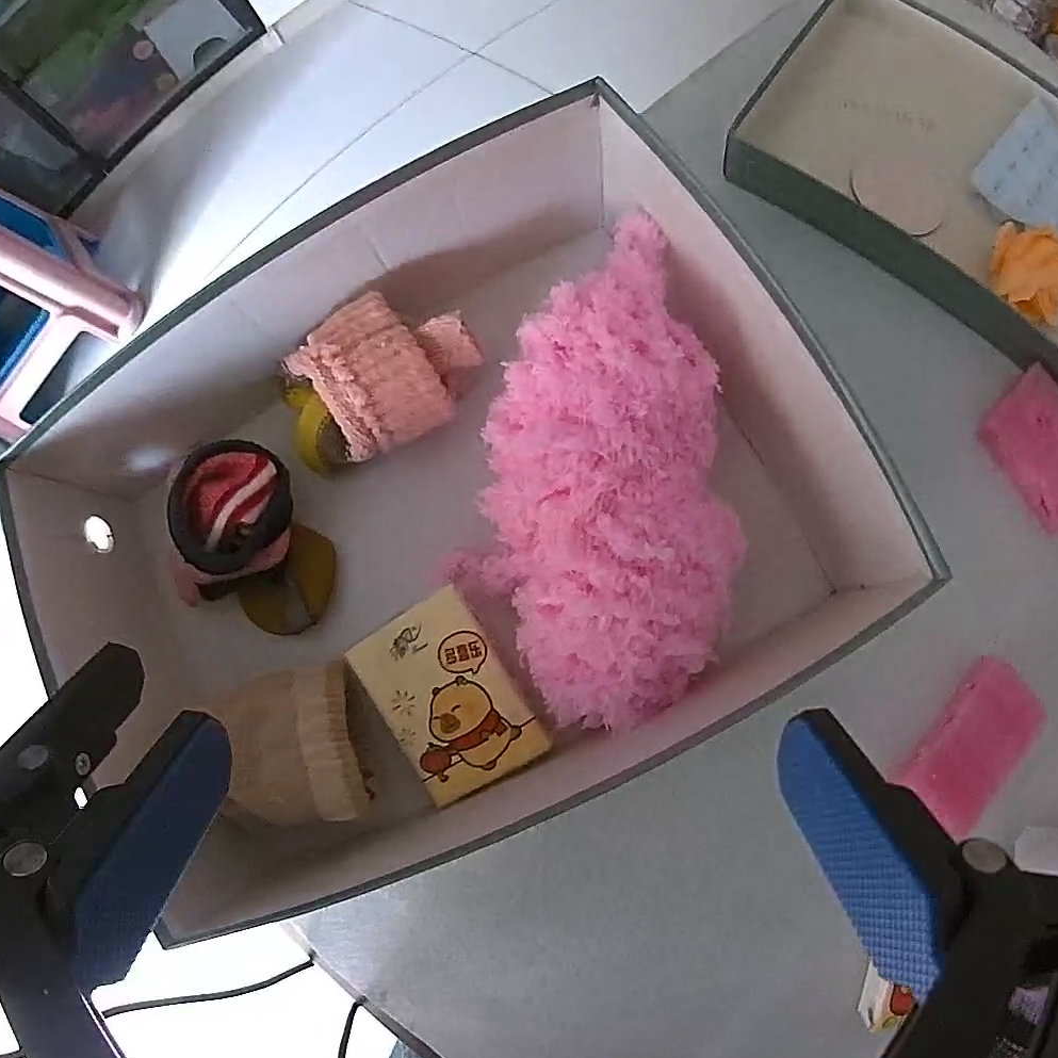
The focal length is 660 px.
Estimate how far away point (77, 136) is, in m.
0.908
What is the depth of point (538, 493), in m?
0.211
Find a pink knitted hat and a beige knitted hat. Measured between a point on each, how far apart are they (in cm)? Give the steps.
Pink knitted hat: at (369, 372), depth: about 22.7 cm
Beige knitted hat: at (296, 745), depth: about 21.9 cm
Gap in the image plane: about 13.6 cm
Depth gap = 22.7 - 21.9 = 0.8 cm
Total distance = sqrt(gap in the image plane^2 + depth gap^2) = sqrt(13.6^2 + 0.8^2) = 13.6 cm
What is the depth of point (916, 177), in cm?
25.4
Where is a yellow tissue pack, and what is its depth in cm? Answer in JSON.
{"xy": [450, 693], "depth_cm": 23.6}
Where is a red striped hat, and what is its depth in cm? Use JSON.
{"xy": [230, 505], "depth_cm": 24.0}
